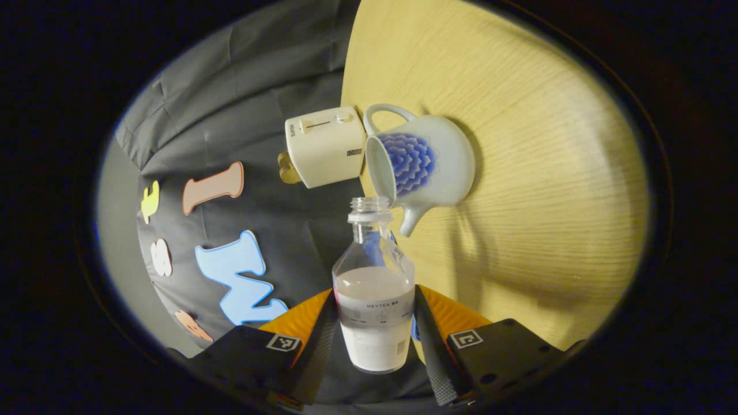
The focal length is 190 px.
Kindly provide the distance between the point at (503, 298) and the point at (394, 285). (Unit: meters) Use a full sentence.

Between the point at (503, 298) and the point at (394, 285), the distance is 0.113 metres.

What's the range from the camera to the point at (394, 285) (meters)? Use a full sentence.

Seen from the camera, the point at (394, 285) lies at a depth of 0.109 metres.

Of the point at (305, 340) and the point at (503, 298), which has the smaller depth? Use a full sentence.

Out of the point at (305, 340) and the point at (503, 298), closest to the camera is the point at (305, 340).

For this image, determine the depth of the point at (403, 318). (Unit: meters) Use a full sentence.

From the lens, the point at (403, 318) is about 0.111 metres away.

